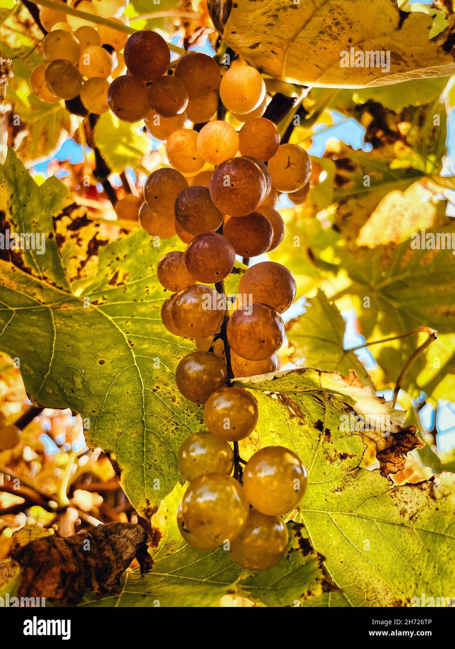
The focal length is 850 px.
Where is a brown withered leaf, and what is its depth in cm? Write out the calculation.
Position in the image: (80, 562)
Opposite edges: (22, 577), (145, 546)
Size in pixels = sqrt((145 - 22)^2 + (577 - 546)^2) = 127 px
True size ≈ 3.4 cm
Depth = focal length * true size / size in pixels = 850 * 3.4 / 127 = 22.8 cm
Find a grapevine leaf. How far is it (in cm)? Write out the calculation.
Position in the image: (222, 574)
Opposite edges: (87, 595), (331, 579)
Size in pixels = sqrt((331 - 87)^2 + (595 - 579)^2) = 245 px
True size ≈ 6.5 cm
Depth = focal length * true size / size in pixels = 850 * 6.5 / 245 = 22.6 cm
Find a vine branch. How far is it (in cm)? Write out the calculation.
Position in the image: (228, 363)
Opposite edges: (220, 225), (238, 480)
Size in pixels = sqrt((238 - 220)^2 + (480 - 225)^2) = 256 px
True size ≈ 6.2 cm
Depth = focal length * true size / size in pixels = 850 * 6.2 / 256 = 20.6 cm
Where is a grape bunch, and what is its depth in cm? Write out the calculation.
Position in the image: (212, 234)
Opposite edges: (119, 0), (270, 564)
Size in pixels = sqrt((270 - 119)^2 + (564 - 0)^2) = 584 px
True size ≈ 15.0 cm
Depth = focal length * true size / size in pixels = 850 * 15.0 / 584 = 21.8 cm
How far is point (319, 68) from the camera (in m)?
0.237
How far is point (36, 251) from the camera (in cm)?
26.5
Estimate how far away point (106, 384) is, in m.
0.256
